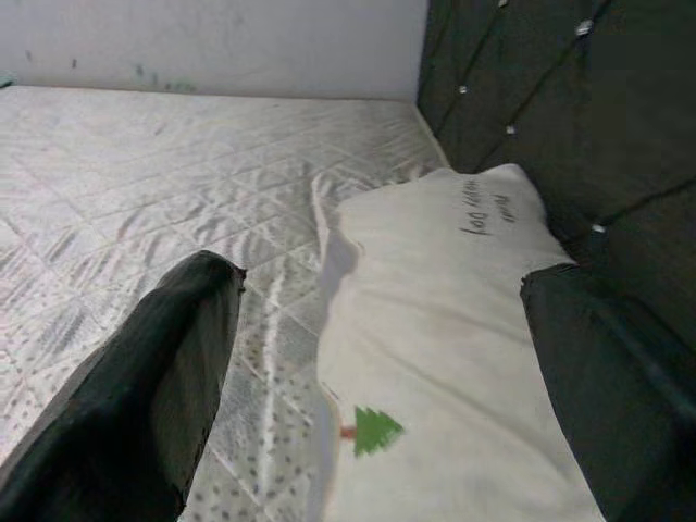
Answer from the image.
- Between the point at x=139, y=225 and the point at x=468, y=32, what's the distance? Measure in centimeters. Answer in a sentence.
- The distance is about 73 centimetres.
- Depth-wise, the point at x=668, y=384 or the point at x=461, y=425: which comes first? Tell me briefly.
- The point at x=668, y=384.
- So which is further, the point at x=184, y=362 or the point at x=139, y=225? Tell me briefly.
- the point at x=139, y=225
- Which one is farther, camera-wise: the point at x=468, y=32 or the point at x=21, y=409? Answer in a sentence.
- The point at x=468, y=32 is the more distant one.
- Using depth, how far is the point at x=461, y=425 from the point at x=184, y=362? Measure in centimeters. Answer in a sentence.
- That's roughly 28 centimetres.
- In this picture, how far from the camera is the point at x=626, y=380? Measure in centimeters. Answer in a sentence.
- I'd estimate 7 centimetres.
